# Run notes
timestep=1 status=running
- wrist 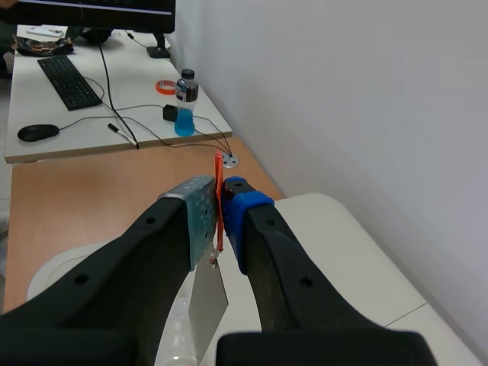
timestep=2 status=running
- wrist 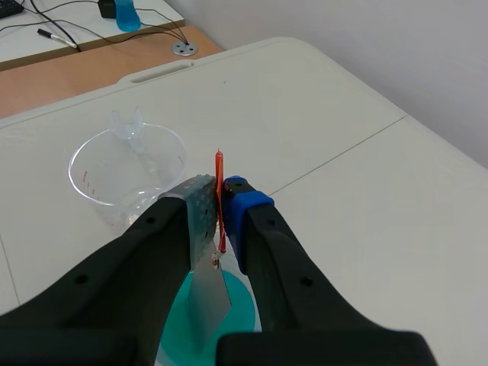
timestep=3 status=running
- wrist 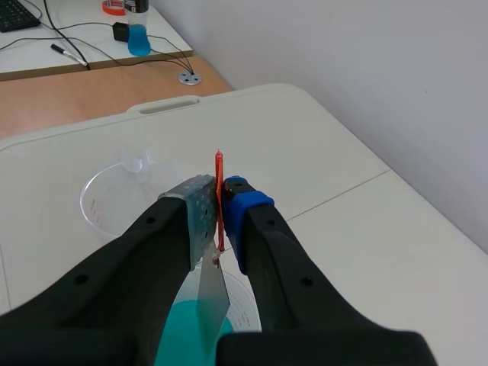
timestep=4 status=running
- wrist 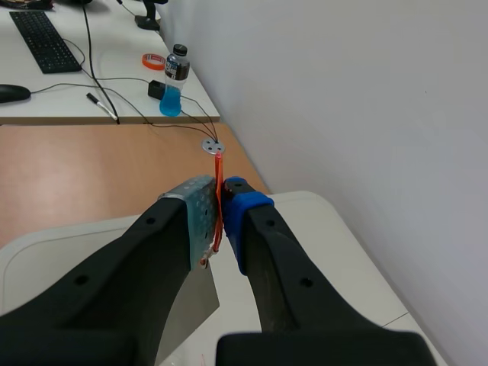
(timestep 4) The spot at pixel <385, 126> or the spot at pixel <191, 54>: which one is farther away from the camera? spot at pixel <191, 54>
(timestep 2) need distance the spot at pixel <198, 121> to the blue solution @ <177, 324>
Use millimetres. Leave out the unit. 273
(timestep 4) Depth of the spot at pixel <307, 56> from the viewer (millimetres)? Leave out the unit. 706
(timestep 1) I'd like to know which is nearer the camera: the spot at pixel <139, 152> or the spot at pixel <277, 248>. spot at pixel <277, 248>
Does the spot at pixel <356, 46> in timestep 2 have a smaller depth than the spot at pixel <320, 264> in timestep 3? no
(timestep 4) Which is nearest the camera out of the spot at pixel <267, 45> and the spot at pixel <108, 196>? spot at pixel <108, 196>
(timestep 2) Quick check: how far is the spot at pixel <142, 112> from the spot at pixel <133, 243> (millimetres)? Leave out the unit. 376
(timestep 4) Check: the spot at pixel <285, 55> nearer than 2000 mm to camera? yes
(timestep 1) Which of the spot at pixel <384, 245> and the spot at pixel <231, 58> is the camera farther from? spot at pixel <231, 58>
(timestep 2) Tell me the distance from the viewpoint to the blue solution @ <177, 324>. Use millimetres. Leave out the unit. 229
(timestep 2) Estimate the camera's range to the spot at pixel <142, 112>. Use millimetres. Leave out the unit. 415
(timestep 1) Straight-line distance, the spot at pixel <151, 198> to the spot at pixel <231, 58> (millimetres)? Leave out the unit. 570
